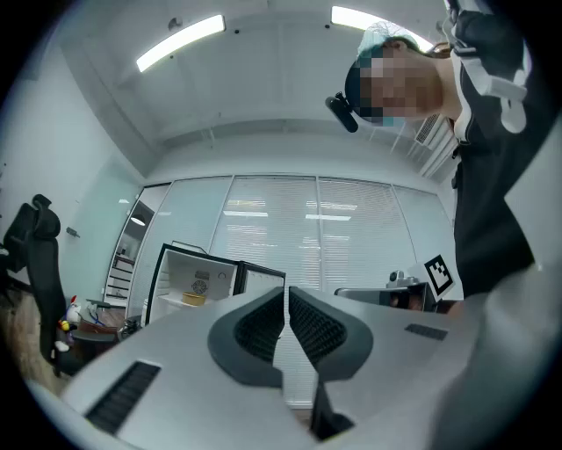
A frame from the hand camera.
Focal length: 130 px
[request] Which sits further from the lens, the small fridge seen at x=175, y=282 or the yellow container seen at x=193, y=299?
[reply] small fridge
[request] Estimate how far from the lens the spot at pixel x=297, y=200 is. (in m)
[reply] 1.46
[request] Looking at this photo, what's the depth of the spot at pixel x=406, y=220? (in m)
[reply] 1.29
[request] Tell me which of the spot at pixel x=334, y=204 and the spot at pixel x=292, y=280 sits nearer to the lens.
[reply] spot at pixel x=292, y=280
[request] Estimate how far from the lens the spot at pixel x=248, y=116 is. (in m)
[reply] 1.80
[request] Estimate depth: the spot at pixel x=399, y=255. (in m)
[reply] 1.11
